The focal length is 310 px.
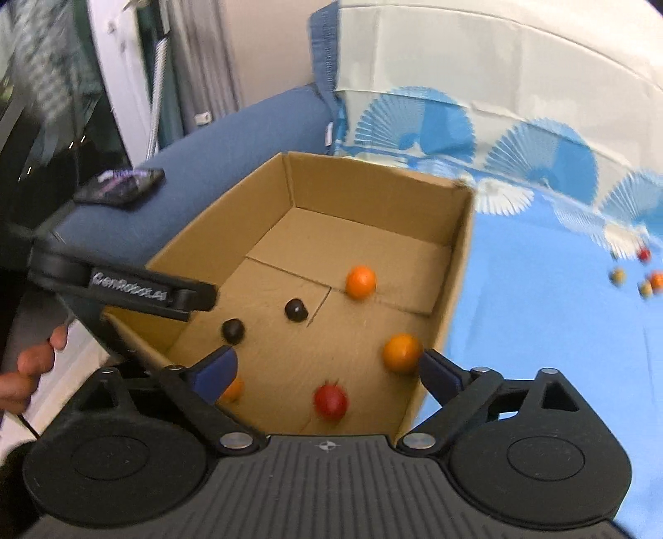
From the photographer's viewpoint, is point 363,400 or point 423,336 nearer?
point 363,400

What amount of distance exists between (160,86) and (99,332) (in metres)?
0.665

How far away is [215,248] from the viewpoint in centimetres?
36.8

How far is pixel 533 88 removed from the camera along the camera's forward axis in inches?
16.83

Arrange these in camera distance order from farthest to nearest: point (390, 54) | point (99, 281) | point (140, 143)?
point (140, 143), point (390, 54), point (99, 281)

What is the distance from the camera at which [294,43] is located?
752mm

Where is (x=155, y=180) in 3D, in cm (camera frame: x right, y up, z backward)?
(-21.9, 12.4, -33.5)

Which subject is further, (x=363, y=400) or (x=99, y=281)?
(x=363, y=400)

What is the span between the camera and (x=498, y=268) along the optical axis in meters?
0.417

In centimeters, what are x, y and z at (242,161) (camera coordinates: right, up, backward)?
(-13.4, 18.1, -44.3)

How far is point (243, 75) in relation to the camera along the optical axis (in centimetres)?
90.2

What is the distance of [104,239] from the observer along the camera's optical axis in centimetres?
29.2

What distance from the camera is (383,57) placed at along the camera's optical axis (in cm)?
53.4

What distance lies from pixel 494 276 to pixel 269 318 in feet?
1.045

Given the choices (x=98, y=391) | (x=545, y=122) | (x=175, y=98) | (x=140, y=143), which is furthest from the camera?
(x=140, y=143)

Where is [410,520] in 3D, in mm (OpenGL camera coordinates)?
(13, -37, -36)

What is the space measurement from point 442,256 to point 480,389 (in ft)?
1.137

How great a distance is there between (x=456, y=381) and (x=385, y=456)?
5.6 centimetres

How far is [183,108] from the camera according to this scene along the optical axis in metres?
0.741

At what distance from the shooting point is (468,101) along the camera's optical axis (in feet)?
1.678

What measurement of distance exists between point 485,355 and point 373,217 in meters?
0.247

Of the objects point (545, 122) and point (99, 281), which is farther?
point (545, 122)

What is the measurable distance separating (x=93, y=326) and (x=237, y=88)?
98.3 centimetres
